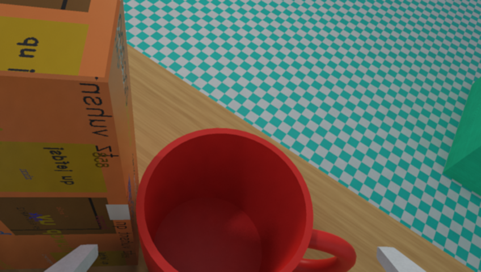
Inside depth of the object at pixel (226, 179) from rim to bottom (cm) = 7.7
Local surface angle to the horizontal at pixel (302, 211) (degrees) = 90
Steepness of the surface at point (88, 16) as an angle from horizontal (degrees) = 0
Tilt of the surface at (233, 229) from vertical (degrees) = 90
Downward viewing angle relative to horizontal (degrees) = 55
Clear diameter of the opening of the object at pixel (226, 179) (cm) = 7.8
